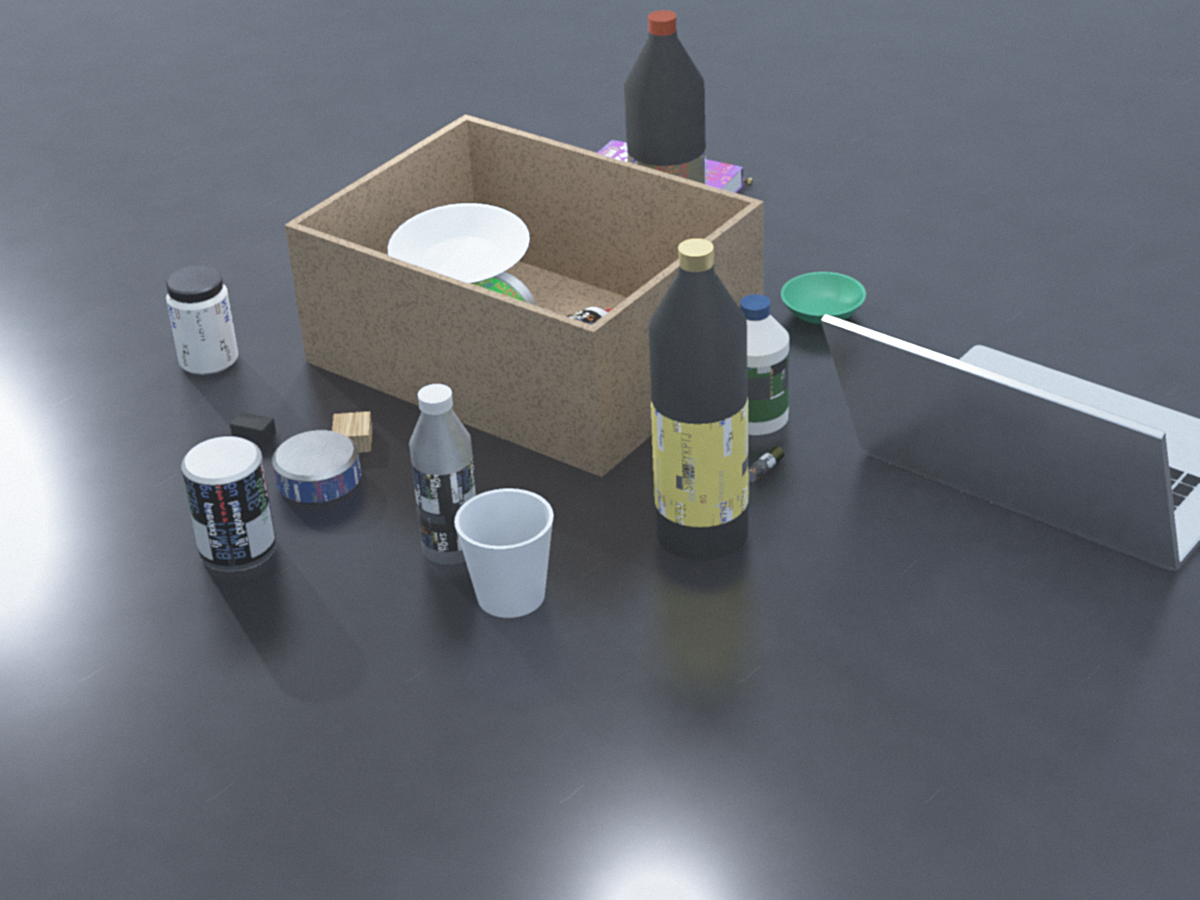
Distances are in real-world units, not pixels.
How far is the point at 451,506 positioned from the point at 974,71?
47.67 inches

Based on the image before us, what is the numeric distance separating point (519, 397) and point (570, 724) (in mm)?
422

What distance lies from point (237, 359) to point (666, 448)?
1.990 ft

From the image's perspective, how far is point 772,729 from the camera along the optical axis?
5.613 ft

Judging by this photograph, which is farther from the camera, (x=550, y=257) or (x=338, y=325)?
(x=550, y=257)

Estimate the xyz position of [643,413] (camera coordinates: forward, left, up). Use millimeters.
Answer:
(2046, -44, 37)

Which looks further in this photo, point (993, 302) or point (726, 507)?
point (993, 302)

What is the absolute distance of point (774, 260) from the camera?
2349 mm

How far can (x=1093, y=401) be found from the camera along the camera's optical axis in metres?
2.064

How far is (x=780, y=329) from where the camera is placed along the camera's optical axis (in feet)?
6.648

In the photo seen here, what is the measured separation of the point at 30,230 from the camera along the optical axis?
249.3cm

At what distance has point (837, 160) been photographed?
2.544m

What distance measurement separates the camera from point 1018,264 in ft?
7.598

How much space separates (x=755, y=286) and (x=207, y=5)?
49.83 inches

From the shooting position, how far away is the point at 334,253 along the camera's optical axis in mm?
2094

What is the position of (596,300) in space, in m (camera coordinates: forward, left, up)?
(2.289, 0.004, 0.169)
